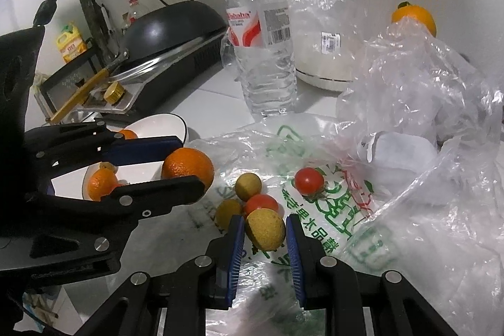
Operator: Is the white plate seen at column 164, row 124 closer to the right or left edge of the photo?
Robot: Left.
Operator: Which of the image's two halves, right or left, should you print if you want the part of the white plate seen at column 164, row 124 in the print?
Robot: Left.
